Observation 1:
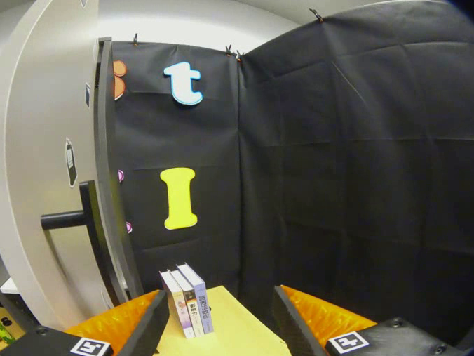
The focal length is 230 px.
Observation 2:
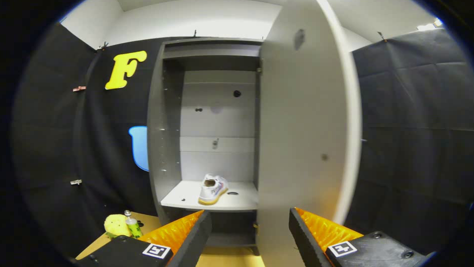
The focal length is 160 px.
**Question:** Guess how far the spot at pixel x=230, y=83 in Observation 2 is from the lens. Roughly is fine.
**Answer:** around 748 mm

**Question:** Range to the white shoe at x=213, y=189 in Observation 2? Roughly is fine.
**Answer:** around 526 mm

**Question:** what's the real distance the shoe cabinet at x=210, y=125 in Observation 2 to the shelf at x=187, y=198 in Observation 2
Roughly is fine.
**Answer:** around 377 mm

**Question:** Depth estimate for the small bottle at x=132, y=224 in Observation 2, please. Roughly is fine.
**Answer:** around 472 mm

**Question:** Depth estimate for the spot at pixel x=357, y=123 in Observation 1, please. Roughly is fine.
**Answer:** around 641 mm

